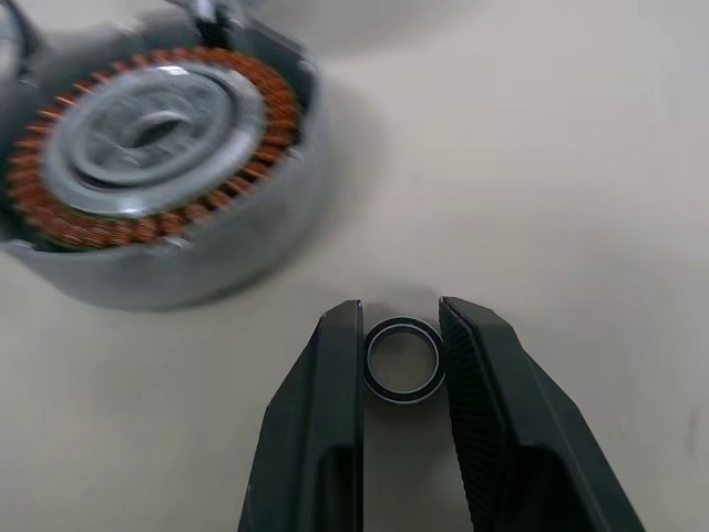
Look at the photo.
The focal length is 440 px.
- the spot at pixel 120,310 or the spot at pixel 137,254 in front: spot at pixel 137,254
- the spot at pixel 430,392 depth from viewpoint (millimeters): 92
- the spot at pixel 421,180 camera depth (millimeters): 126
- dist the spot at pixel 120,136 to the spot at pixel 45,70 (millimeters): 39
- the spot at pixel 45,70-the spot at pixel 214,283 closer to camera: spot at pixel 214,283
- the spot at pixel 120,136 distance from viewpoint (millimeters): 118
